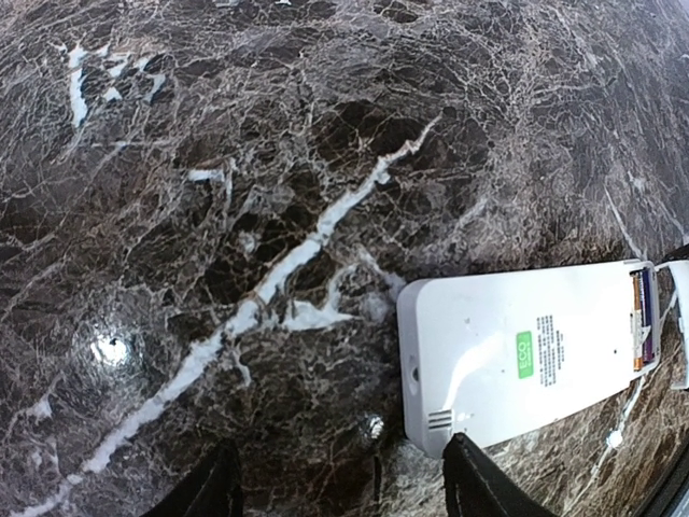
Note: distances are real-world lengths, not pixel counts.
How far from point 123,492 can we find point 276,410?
0.060 metres

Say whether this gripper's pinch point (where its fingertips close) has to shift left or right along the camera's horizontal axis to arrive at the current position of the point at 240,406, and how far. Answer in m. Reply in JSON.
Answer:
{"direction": "left", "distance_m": 0.031}

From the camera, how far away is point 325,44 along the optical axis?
0.123 m

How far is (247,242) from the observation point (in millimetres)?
108

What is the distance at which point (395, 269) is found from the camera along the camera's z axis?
117mm

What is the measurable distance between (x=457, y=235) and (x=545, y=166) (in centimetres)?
5.9

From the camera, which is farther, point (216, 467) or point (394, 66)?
point (394, 66)

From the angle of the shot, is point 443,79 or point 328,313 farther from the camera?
point 443,79

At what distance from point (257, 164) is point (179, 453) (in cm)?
9.4

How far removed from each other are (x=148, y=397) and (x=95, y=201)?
63mm

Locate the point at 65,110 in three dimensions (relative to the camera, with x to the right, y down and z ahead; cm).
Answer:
(-9.7, -5.4, 10.0)

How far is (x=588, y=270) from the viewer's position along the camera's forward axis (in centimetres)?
11.5

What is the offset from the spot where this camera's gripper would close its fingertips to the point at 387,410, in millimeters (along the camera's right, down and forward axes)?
(14, -6, 18)

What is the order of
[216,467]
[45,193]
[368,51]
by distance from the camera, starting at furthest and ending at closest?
1. [368,51]
2. [45,193]
3. [216,467]

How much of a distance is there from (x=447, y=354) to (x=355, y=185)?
0.060 m

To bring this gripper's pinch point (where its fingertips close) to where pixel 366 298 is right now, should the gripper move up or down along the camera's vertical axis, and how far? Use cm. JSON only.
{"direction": "up", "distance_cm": 4.2}

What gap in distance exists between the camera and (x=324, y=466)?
10.4cm

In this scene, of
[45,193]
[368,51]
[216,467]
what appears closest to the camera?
[216,467]

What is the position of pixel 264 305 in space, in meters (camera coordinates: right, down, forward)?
(-0.021, 0.013, 0.107)

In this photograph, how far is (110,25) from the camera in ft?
0.351

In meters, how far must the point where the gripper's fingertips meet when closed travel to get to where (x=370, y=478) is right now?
0.024

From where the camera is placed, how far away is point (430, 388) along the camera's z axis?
96mm

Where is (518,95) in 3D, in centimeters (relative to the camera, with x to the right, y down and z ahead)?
(8.2, -7.4, 14.1)

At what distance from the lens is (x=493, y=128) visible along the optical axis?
0.134m

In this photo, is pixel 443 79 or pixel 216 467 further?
pixel 443 79

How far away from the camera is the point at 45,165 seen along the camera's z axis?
0.097 metres

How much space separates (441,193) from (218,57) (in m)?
0.094
